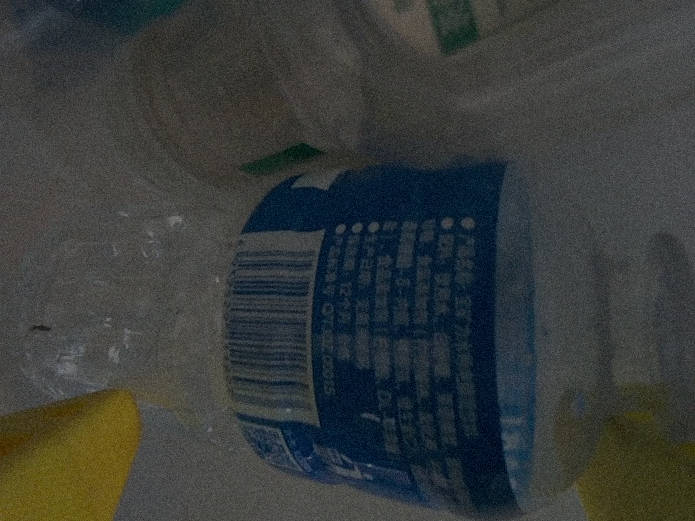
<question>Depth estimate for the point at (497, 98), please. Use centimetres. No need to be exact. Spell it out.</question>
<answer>ten centimetres</answer>
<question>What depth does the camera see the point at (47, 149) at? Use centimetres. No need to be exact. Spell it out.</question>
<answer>eighteen centimetres</answer>
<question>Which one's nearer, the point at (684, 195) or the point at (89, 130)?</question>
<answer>the point at (684, 195)</answer>
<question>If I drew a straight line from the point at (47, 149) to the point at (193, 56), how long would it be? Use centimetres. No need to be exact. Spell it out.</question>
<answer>nine centimetres</answer>
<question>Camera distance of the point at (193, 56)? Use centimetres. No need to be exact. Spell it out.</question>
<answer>thirteen centimetres</answer>
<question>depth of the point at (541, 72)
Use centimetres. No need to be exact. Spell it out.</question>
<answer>nine centimetres</answer>
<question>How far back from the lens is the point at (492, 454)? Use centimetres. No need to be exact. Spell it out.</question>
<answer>seven centimetres</answer>
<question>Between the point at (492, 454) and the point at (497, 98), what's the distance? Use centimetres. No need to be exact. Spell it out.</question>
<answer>eight centimetres</answer>
